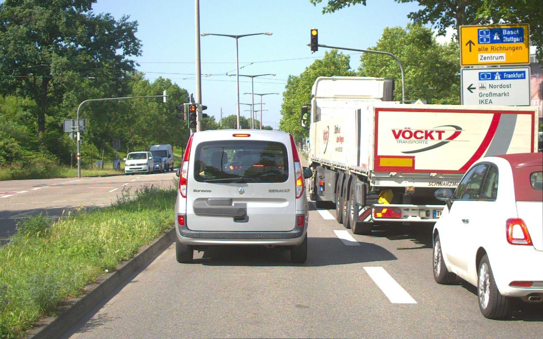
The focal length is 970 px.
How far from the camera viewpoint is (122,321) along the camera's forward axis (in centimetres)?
857

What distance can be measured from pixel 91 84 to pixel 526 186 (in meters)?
73.6

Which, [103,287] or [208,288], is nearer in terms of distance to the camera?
[103,287]

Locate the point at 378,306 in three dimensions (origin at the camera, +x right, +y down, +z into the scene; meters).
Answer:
(1.06, 1.36, 9.43)

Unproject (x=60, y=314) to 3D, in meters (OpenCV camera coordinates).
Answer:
(-1.71, 1.21, 7.93)

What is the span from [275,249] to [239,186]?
3.17 feet

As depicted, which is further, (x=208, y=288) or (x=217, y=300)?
(x=208, y=288)

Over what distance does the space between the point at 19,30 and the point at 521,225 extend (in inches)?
2966

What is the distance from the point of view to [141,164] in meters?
76.6

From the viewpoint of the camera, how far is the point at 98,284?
385 inches

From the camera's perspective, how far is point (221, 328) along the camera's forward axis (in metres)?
8.25

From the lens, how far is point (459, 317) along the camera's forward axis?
8.83 meters

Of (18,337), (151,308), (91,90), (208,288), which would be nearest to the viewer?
(18,337)

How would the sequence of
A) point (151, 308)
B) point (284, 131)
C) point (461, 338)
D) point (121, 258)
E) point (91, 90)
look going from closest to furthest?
point (461, 338) < point (151, 308) < point (121, 258) < point (284, 131) < point (91, 90)

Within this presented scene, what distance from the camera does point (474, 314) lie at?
923 centimetres

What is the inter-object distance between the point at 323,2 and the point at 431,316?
22.0 meters

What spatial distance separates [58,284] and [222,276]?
11.2 ft

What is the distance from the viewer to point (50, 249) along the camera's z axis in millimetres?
12084

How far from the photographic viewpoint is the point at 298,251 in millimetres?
12776

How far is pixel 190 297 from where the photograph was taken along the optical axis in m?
9.95

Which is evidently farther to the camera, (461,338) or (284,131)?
(284,131)

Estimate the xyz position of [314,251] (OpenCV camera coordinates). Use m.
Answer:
(0.68, 1.28, 14.57)

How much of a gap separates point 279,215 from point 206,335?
438 cm
